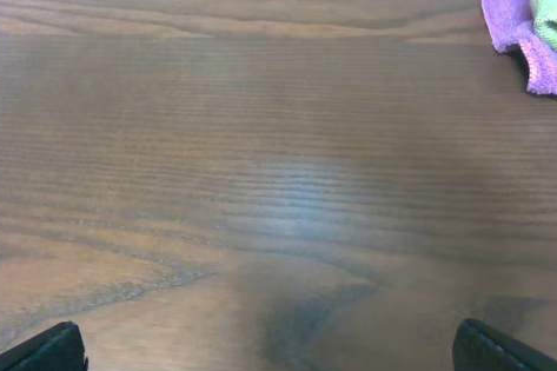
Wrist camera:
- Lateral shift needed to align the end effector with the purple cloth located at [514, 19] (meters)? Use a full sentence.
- The arm's lateral step to align the jaws with the purple cloth located at [514, 19] is 0.170 meters right.
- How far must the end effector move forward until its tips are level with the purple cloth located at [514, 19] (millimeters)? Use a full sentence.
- Ignoring sideways offset, the purple cloth located at [514, 19] is ahead of the fingertips along the gripper's pointing direction by 219 millimeters.
